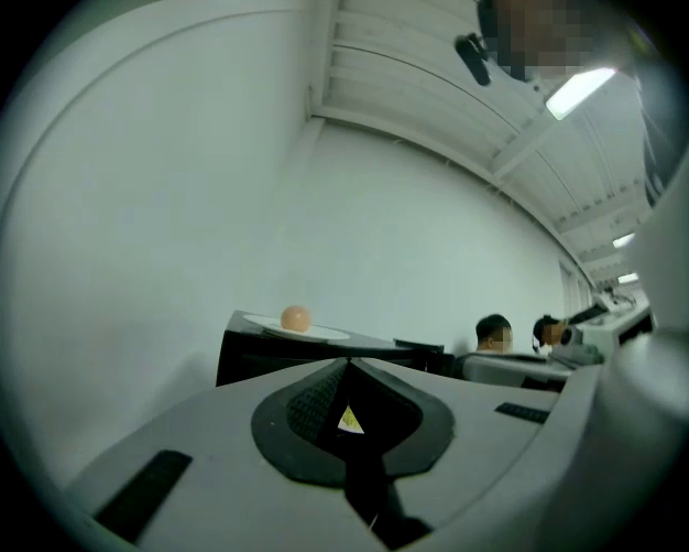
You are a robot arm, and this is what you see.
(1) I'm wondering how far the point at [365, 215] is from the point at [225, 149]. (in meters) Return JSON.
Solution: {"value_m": 0.826}
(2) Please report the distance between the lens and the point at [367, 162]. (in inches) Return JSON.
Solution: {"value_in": 43.8}
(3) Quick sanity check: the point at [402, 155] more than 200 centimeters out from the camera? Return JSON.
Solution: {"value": false}
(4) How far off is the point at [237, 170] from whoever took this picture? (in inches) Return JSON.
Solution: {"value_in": 21.6}
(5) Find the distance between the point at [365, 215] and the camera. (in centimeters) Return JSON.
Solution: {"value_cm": 103.0}
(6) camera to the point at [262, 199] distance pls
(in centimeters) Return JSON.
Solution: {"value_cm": 83.1}
